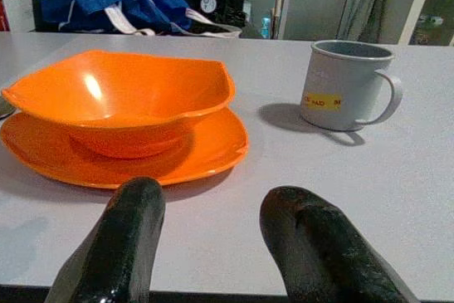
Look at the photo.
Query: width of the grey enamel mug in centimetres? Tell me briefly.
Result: 9.0 cm wide.
